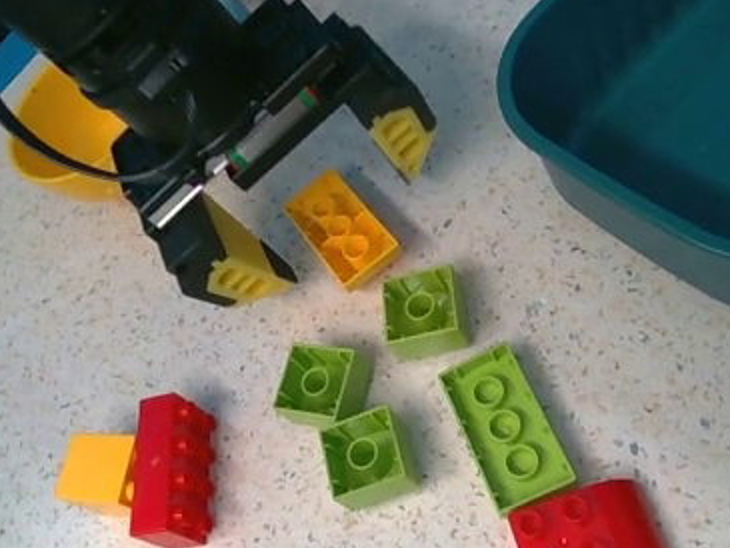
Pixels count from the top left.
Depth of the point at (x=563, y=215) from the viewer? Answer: 35.4 cm
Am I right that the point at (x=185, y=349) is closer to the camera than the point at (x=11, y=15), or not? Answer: No
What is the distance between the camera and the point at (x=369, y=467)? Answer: 30.3 cm
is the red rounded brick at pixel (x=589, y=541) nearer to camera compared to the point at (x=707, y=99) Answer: Yes
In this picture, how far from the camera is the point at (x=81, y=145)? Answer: 47.7 cm
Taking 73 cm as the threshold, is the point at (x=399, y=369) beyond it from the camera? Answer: No
